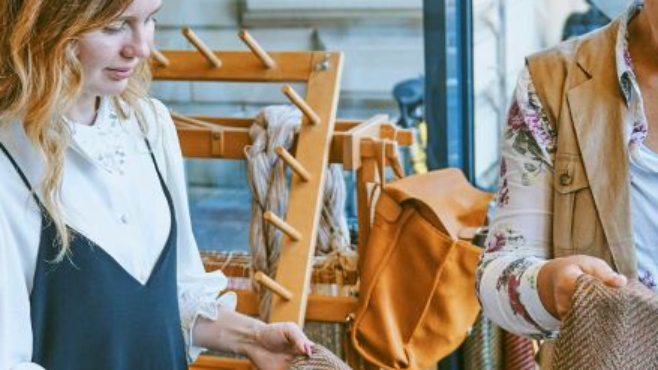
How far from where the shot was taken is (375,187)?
7.60ft

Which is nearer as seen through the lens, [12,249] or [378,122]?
[12,249]

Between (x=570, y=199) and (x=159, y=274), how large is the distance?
56cm

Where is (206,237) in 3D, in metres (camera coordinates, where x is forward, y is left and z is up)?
(3.08, 0.34, -0.14)

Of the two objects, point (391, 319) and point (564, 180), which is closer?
point (564, 180)

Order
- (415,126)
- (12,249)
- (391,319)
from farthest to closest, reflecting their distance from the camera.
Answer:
(415,126) > (391,319) > (12,249)

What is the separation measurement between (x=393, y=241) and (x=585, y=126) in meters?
0.85

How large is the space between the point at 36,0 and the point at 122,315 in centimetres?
41

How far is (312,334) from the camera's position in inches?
97.2

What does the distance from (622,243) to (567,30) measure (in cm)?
138

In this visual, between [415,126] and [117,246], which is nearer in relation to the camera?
[117,246]

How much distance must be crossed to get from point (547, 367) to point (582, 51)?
420 millimetres

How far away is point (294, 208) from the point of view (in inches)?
83.6

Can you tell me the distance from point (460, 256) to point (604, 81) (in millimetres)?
787

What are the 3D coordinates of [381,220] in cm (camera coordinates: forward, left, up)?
(224, -11, -7)

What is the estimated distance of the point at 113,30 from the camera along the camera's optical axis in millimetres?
1401

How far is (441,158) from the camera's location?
108 inches

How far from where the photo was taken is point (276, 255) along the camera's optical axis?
224cm

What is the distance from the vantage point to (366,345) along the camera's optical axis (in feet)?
7.12

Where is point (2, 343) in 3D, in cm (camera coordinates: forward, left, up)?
(133, 38, -19)

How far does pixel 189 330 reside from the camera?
1.66 meters

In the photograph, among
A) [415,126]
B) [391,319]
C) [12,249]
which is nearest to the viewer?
[12,249]

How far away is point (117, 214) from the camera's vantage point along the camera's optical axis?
1.48m
